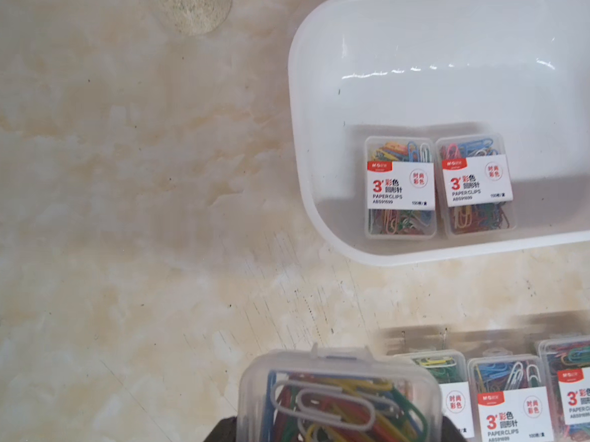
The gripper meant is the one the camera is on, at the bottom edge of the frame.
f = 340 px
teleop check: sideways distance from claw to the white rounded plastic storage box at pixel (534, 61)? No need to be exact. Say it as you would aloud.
Right seventeen centimetres
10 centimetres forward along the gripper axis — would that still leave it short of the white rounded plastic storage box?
Yes
